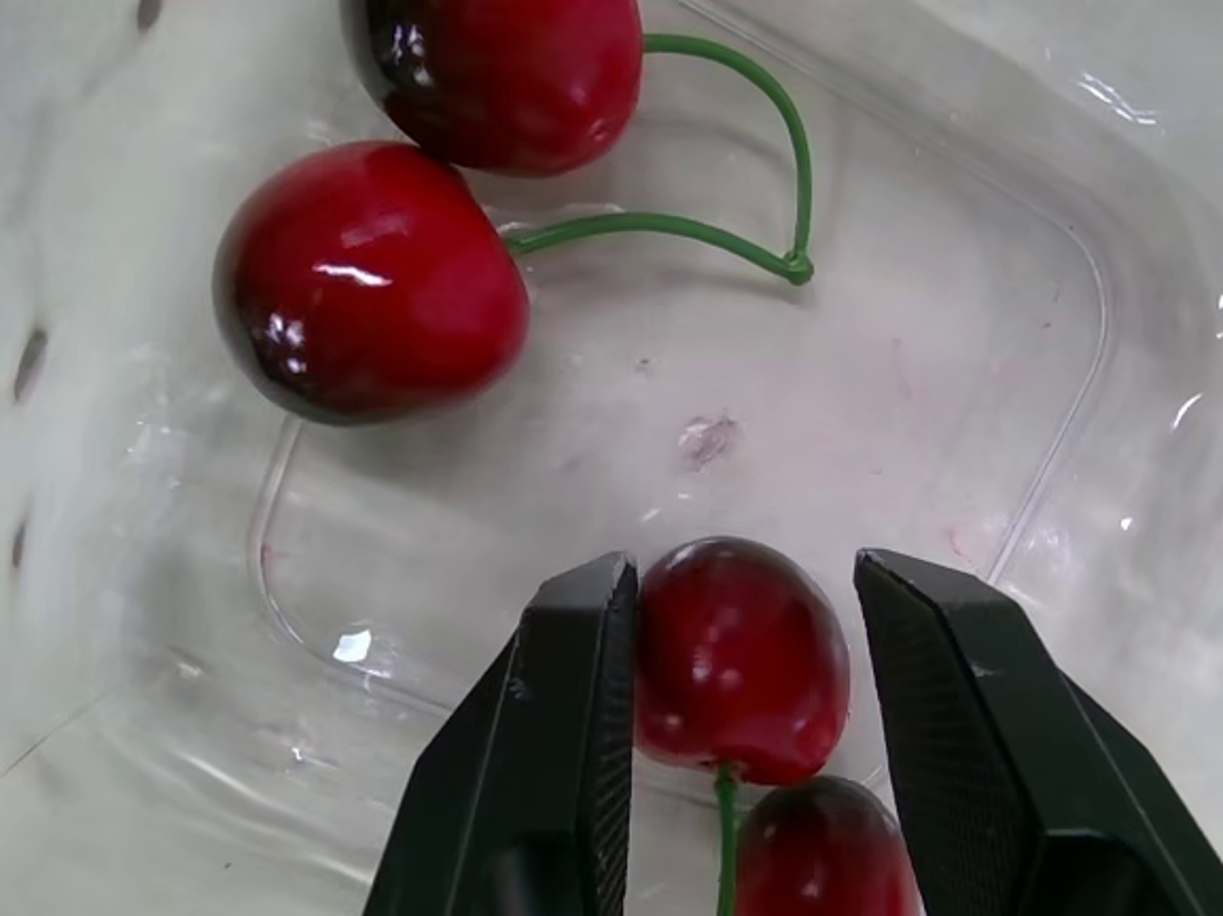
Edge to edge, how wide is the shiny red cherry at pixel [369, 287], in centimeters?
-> 2.9 centimetres.
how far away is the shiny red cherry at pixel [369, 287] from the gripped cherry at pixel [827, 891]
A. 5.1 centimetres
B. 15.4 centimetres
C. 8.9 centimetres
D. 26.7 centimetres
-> C.
